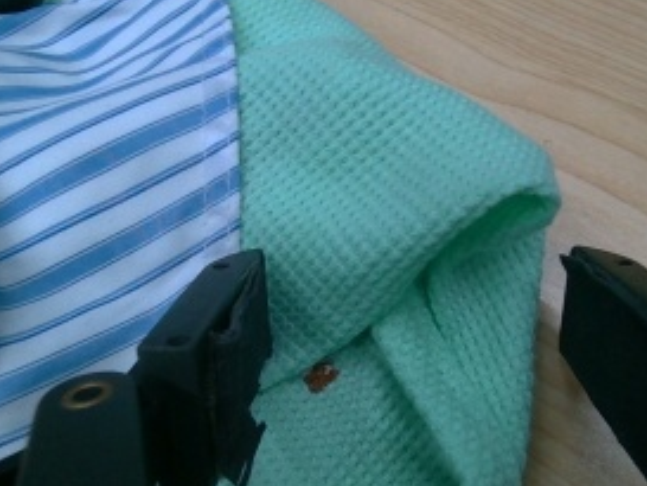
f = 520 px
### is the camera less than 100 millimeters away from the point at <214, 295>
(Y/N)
Y

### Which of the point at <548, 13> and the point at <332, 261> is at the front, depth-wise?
the point at <332, 261>

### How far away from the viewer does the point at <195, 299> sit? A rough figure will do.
~72 millimeters

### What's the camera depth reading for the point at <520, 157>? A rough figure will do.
~91 millimeters

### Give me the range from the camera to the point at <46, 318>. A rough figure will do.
~101 millimeters

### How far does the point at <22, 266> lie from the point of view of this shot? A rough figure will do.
~103 millimeters

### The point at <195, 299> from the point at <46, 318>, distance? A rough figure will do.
~46 millimeters

